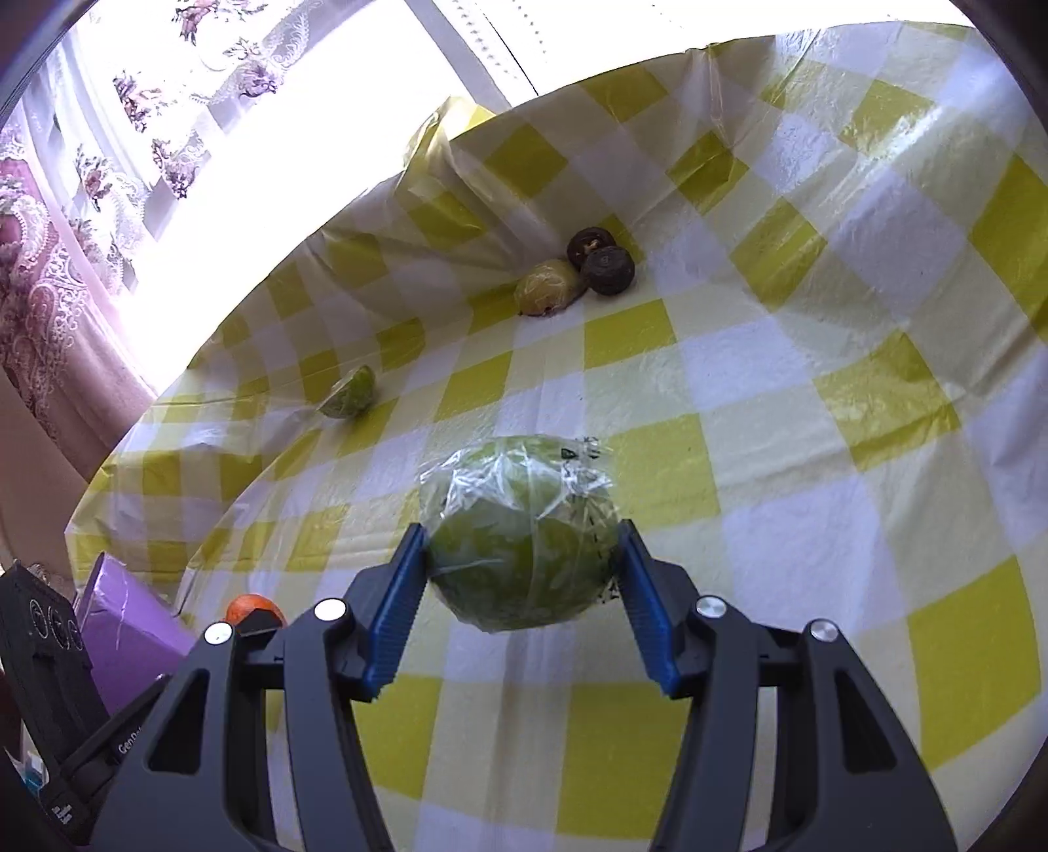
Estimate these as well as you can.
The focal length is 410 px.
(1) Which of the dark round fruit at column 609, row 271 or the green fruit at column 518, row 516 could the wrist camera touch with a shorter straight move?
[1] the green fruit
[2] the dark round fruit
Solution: 1
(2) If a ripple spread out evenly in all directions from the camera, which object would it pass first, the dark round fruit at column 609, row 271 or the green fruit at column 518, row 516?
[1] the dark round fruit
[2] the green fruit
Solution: 2
